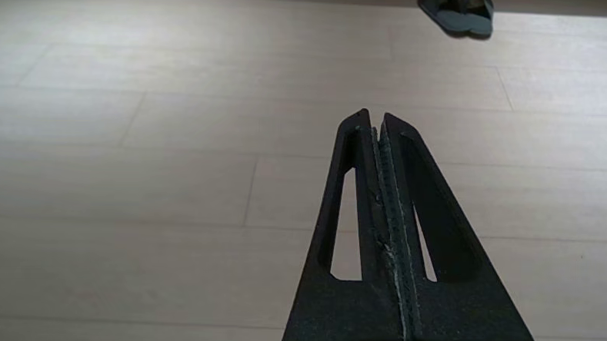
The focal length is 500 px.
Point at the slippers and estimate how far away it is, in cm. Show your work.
Position in the image: (456, 11)
Edges: (421, 10), (493, 16)
Size in pixels = sqrt((493 - 421)**2 + (16 - 10)**2) = 72 px
Real size ~ 22.1 cm
Distance from the camera = focal length * real size / size in pixels = 500 * 22.1 / 72 = 153.5 cm
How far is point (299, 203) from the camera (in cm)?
97.1
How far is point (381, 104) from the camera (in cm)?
118.7
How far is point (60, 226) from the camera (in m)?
0.901
